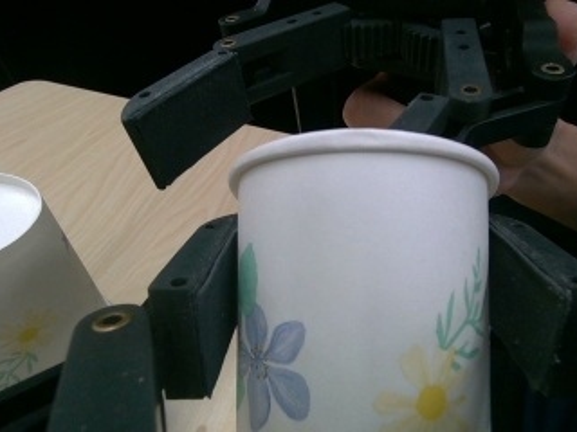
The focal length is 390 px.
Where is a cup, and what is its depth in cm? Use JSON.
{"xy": [363, 357], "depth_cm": 6.1}
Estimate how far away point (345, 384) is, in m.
0.061
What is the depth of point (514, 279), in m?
0.076
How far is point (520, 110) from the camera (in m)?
0.103
